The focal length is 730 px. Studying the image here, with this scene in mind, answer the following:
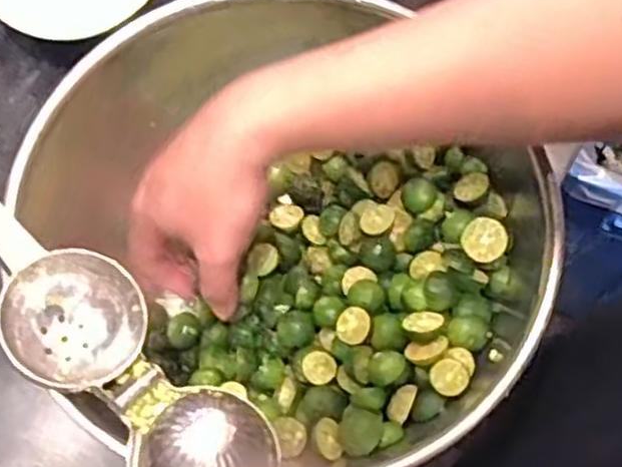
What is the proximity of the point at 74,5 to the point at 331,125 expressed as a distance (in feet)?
0.971

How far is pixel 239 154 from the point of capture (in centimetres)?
39.1

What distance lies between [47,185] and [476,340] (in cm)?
34.0

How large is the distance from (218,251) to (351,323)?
9.9 centimetres

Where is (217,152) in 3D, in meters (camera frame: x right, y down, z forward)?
(-0.050, -0.043, 0.392)

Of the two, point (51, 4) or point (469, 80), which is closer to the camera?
point (469, 80)

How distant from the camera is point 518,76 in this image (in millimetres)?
363

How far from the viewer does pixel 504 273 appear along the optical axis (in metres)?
0.472

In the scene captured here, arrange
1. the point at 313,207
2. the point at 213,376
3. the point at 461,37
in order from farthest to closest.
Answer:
the point at 313,207
the point at 213,376
the point at 461,37

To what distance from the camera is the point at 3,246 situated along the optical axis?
382mm

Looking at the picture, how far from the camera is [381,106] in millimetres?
375

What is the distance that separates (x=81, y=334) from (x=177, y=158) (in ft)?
0.379

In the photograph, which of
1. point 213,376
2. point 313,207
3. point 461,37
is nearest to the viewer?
point 461,37

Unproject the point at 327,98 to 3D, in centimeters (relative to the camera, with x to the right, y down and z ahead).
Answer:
(0.8, -6.9, 37.5)

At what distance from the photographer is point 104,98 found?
554 mm

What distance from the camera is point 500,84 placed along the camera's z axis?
1.199 ft

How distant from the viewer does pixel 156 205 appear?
41.6 centimetres

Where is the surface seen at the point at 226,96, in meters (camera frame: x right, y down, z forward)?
(-0.046, -0.074, 0.397)

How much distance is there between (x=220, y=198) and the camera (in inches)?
15.77

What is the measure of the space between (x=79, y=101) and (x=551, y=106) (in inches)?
13.79

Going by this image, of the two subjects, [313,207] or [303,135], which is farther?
[313,207]

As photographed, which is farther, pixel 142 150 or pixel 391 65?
pixel 142 150

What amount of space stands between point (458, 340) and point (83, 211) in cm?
30.6
